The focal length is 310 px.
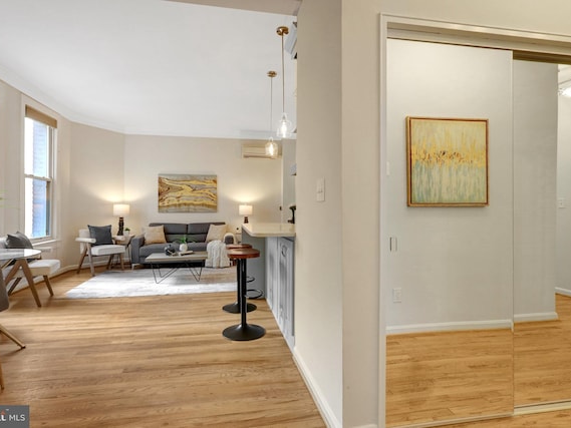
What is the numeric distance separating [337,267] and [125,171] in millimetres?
6284

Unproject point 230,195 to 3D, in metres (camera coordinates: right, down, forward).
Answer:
(-1.26, -0.41, 6.95)

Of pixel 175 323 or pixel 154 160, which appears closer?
pixel 175 323

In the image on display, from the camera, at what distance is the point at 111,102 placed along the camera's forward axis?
5.02 m

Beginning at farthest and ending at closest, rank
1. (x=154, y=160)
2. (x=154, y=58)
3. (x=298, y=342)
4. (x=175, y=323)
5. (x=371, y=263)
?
(x=154, y=160) > (x=154, y=58) > (x=175, y=323) > (x=298, y=342) > (x=371, y=263)

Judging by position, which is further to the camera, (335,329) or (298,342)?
(298,342)

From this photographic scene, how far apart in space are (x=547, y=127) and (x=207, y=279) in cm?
435

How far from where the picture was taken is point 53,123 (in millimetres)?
4975

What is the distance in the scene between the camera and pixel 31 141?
4.69 metres

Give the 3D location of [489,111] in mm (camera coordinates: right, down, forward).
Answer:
(1113, -559, 1693)

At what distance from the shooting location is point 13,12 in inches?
107

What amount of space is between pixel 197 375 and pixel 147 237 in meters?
4.59

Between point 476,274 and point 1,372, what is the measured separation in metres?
2.89

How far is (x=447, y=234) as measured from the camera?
172 cm

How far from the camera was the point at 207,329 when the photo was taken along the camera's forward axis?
2.80 m

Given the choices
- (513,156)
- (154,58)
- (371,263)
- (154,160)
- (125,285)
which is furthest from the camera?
(154,160)

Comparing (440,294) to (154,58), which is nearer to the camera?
(440,294)

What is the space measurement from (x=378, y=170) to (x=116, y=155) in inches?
249

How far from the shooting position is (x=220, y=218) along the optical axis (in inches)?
273

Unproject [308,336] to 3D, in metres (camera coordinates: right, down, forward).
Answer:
(0.15, 0.78, 1.94)

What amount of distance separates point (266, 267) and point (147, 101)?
11.4ft

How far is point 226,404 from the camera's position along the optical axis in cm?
171

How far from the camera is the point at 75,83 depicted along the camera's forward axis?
4262 millimetres
